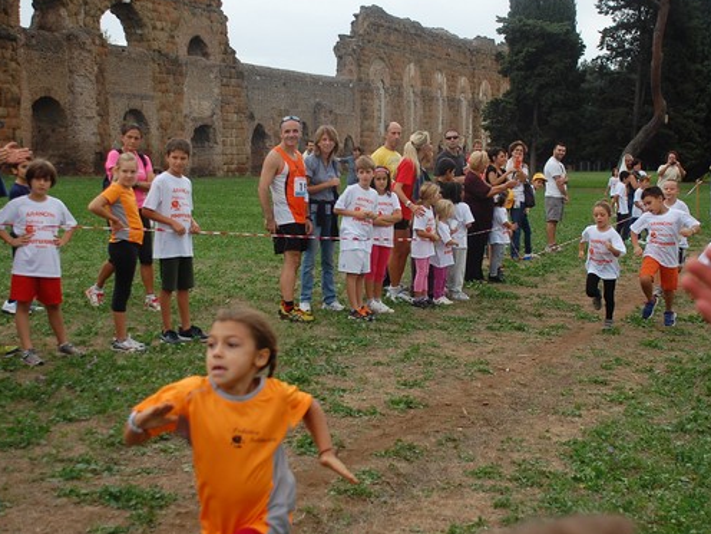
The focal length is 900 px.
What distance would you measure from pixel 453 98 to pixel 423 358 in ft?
160

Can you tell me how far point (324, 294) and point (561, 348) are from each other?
8.60 ft

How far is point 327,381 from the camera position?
685cm

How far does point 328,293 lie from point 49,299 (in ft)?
11.3

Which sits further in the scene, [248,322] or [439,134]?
[439,134]

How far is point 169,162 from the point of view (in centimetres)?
794

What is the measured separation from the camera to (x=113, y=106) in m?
30.3

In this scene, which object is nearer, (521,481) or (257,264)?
(521,481)

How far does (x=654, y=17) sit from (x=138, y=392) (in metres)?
38.8

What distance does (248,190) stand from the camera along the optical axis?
27.6m

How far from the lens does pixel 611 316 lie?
958 centimetres

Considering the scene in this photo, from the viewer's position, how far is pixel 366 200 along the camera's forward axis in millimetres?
9531

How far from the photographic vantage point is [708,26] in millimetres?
44186

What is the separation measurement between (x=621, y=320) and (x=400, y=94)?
39.4 m

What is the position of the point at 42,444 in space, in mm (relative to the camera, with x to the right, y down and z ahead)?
(-1837, 1038, 5269)

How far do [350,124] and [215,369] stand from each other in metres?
40.9

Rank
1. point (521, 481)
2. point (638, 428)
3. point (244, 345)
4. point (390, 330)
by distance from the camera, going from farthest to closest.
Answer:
point (390, 330), point (638, 428), point (521, 481), point (244, 345)

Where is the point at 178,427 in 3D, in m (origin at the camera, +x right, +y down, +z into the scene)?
(-0.66, 0.60, 3.37)

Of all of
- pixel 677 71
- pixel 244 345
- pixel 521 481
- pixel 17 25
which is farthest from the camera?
pixel 677 71

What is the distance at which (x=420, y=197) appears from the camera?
34.8 ft

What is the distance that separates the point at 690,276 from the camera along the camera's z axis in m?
2.50

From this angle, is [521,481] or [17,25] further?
[17,25]

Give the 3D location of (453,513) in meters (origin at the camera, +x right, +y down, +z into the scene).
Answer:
(0.50, 1.25, 4.59)
